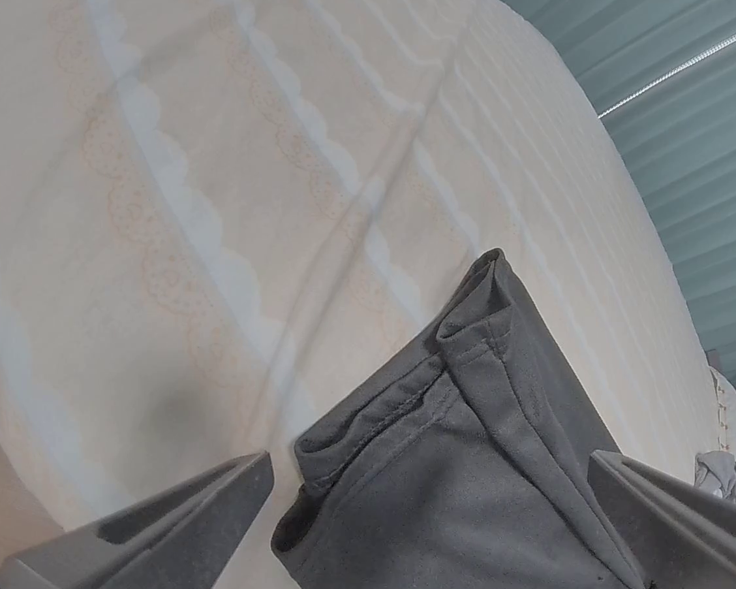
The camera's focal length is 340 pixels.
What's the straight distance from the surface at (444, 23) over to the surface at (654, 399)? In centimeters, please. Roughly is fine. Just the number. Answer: 56
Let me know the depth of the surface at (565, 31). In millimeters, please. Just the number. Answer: 1090
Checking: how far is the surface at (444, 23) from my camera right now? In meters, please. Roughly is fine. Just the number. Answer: 0.32
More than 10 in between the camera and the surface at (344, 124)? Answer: no
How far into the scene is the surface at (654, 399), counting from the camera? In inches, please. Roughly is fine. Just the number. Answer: 14
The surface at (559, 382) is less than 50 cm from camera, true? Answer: yes
